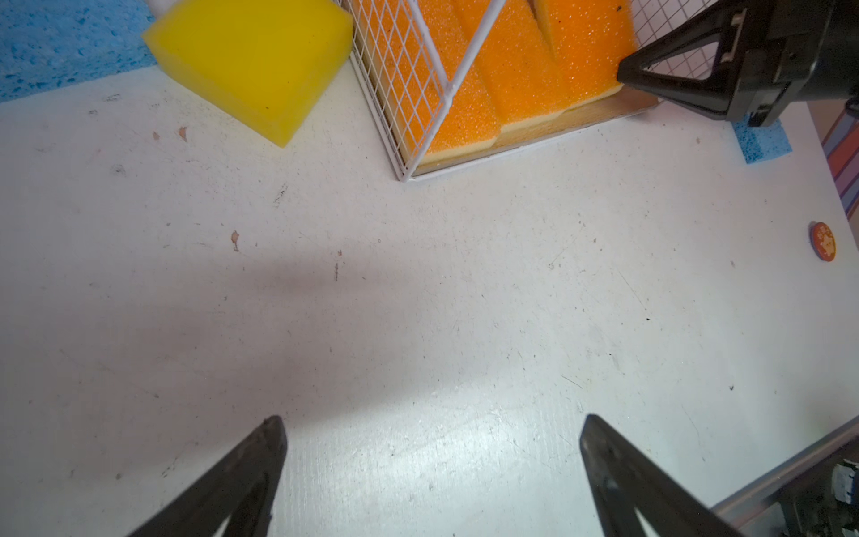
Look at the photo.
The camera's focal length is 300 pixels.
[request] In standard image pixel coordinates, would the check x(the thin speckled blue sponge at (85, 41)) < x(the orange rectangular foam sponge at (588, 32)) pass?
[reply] yes
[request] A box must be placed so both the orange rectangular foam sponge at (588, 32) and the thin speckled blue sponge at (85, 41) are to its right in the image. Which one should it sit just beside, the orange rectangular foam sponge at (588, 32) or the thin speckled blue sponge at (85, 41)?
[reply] the thin speckled blue sponge
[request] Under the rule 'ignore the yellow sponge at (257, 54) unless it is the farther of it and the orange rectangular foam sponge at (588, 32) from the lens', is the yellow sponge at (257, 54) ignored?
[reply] yes
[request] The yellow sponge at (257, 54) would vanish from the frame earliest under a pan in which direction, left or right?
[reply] right
